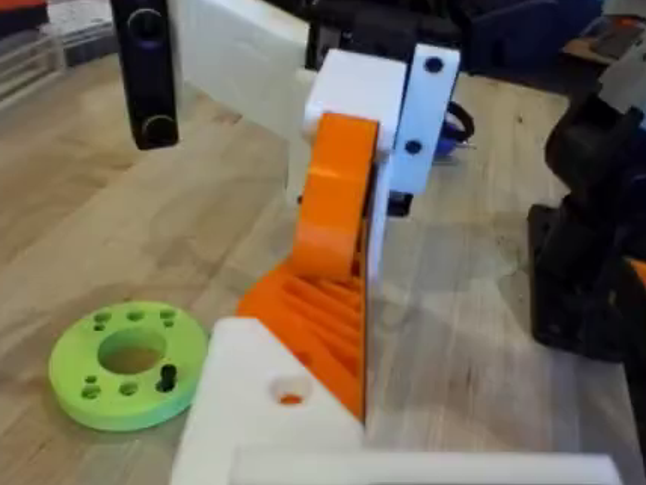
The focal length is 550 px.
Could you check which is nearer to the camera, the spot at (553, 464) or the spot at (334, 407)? the spot at (553, 464)
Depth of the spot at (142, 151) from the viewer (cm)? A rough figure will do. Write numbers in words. fifty-six centimetres
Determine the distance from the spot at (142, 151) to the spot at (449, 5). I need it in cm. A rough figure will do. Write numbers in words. thirty-six centimetres
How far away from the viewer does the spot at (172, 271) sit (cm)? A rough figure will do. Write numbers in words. forty-two centimetres
